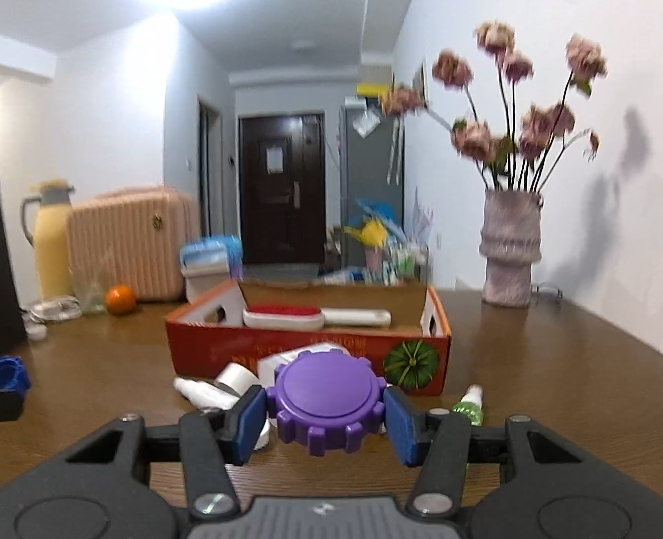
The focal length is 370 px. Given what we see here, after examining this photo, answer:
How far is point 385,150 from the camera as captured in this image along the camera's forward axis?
315.7cm

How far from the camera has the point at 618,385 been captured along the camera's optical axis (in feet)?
1.161

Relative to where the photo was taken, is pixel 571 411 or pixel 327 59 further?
pixel 327 59

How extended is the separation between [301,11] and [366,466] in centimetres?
360.8

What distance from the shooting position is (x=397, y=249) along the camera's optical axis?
221.4 cm

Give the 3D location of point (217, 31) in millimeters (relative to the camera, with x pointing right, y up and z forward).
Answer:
(-1121, 2437, 3083)

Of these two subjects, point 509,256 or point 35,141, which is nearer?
point 509,256

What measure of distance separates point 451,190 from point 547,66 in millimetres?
1083

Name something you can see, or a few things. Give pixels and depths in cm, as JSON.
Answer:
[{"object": "purple notched plastic cap", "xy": [327, 398], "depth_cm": 12.5}]

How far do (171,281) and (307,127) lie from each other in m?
4.544

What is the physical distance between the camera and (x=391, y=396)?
0.393 feet

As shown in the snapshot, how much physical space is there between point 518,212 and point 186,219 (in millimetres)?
678

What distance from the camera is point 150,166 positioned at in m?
2.716

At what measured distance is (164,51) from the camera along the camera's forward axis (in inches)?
100.48

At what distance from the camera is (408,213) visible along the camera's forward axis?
9.726 ft

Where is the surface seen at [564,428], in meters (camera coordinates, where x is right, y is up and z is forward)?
(0.233, -0.150, 0.291)

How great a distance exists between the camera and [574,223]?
0.744 m
